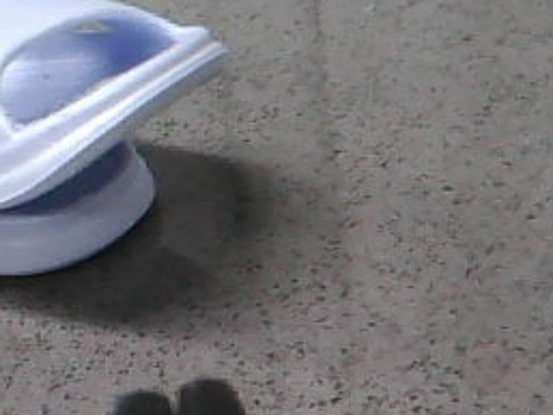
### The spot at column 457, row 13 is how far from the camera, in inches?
19.1 inches.

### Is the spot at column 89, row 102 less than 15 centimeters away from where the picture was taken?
No.

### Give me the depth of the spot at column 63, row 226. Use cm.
34.2 centimeters.

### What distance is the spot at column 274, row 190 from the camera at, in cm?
38.5 centimeters.

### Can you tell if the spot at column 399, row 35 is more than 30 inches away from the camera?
No.

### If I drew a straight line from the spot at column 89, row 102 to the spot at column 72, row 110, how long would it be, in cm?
0.5 centimeters.

